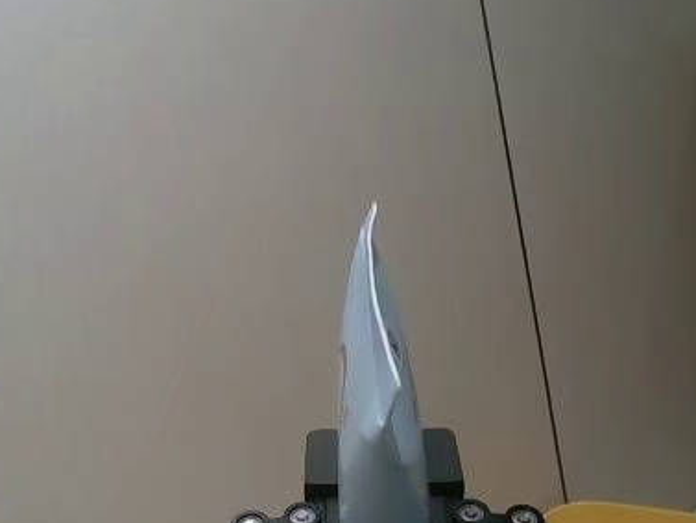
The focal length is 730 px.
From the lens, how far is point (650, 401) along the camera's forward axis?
0.70 m

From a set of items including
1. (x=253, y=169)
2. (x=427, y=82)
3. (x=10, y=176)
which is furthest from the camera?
(x=427, y=82)

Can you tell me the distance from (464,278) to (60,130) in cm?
29.5

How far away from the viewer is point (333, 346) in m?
0.44

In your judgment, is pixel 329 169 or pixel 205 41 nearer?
pixel 205 41

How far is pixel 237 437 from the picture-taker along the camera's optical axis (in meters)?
0.39

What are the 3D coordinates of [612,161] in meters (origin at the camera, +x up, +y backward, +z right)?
(0.092, -0.675, 0.244)

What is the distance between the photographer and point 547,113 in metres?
0.61

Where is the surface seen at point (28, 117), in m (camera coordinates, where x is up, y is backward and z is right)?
(0.064, -0.328, -0.142)

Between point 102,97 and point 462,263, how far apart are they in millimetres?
275

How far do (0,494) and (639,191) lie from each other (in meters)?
0.61

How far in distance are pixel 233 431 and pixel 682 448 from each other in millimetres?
559

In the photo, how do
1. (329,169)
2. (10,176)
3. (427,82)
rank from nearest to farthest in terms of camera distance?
(10,176), (329,169), (427,82)

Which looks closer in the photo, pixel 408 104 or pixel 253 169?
pixel 253 169

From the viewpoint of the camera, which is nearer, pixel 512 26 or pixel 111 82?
pixel 111 82

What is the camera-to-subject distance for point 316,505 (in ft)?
0.51

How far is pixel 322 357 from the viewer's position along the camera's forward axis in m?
0.43

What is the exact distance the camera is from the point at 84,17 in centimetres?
35.1

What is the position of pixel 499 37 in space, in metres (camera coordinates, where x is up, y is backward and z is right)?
(0.172, -0.573, 0.117)

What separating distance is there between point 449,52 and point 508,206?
0.12m

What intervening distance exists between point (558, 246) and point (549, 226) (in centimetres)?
2.0

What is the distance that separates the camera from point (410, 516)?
141 mm

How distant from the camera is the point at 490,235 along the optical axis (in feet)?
1.80
